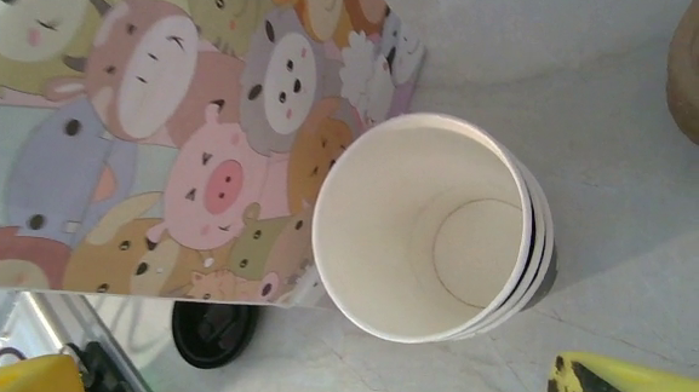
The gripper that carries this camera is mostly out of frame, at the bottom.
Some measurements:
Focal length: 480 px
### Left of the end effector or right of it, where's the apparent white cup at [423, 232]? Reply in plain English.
In this image, the apparent white cup at [423, 232] sits on the gripper's right.

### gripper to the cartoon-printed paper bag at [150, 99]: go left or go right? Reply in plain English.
The side of the gripper that the cartoon-printed paper bag at [150, 99] is on is the left.

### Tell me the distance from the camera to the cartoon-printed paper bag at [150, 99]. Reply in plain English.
From the viewpoint of this photo, the cartoon-printed paper bag at [150, 99] is 183 millimetres away.

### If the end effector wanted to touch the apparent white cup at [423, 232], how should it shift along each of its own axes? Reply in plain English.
In gripper coordinates, the offset from the fingertips to the apparent white cup at [423, 232] is 69 millimetres to the right, 74 millimetres down and 184 millimetres forward.

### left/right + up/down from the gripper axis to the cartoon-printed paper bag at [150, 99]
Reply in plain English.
The sideways and vertical offset from the gripper's axis to the cartoon-printed paper bag at [150, 99] is 62 millimetres to the left and 26 millimetres up.

